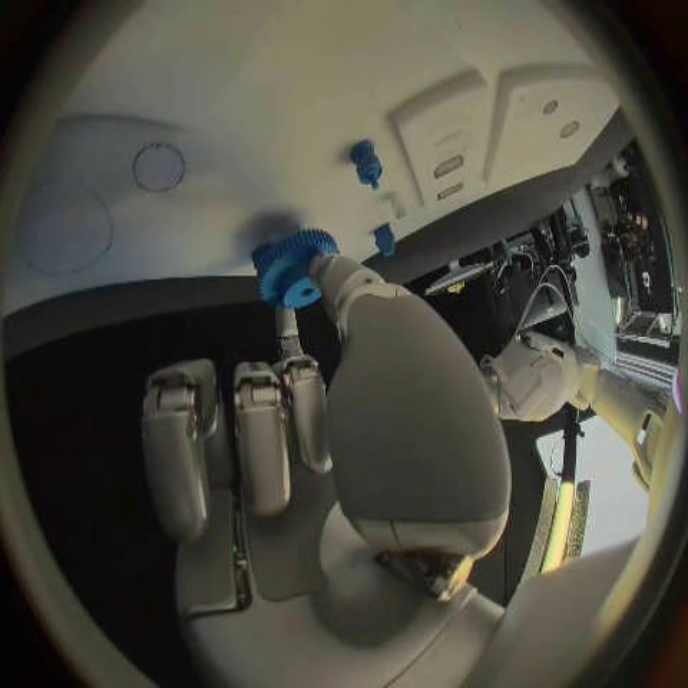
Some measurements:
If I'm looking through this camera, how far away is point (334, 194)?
119 millimetres.
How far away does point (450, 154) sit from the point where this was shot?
Somewhere near 91 millimetres.
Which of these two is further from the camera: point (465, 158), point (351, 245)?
Point (351, 245).
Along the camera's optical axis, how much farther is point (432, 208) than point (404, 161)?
I'd say 72 millimetres.
